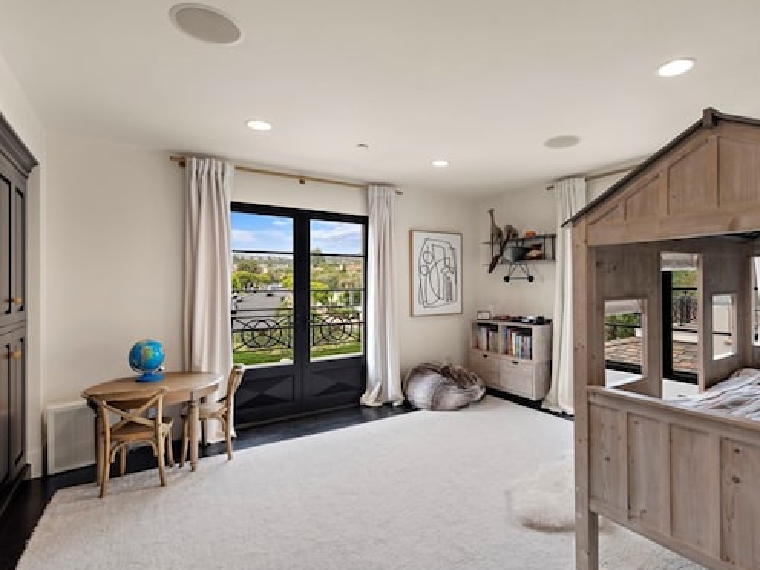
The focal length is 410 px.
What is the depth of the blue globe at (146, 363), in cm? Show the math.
Opposite edges: (146, 339), (146, 382)
Physical size ≈ 32.7 cm
Size in the image = 382 - 339 = 43 px
Depth = focal length · physical size / size in the image = 410 · 32.7 / 43 = 311.8 cm
